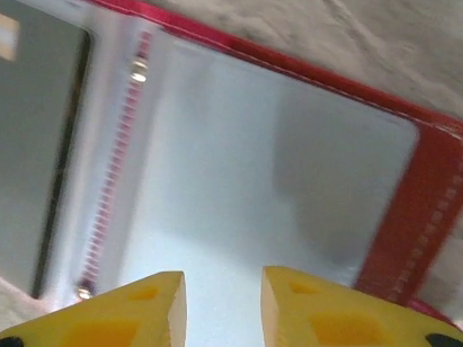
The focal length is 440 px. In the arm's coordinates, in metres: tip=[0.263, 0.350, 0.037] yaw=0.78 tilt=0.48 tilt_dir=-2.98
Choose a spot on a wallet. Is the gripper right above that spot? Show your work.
Wallet: at (103, 142)
Spot straight below the gripper: (254, 250)
Error right in the picture ≈ -0.044 m
Error up in the picture ≈ 0.025 m
Picture right, in the arm's axes = (cos(yaw), sin(yaw)) = (cos(0.78), sin(0.78)) = (0.711, 0.703)
Picture up, in the arm's axes = (-sin(yaw), cos(yaw)) = (-0.703, 0.711)
Move = error right × picture right + error up × picture up = -0.044 × (0.711, 0.703) + 0.025 × (-0.703, 0.711) = (-0.049, -0.013) m
New position = tip + move = (0.263, 0.350) + (-0.049, -0.013) = (0.214, 0.337) m
Distance to move = √((-0.049)² + (-0.013)²) = 0.051 m
Lined up (within 0.02 m)? 0.051 ≥ 0.02, so no
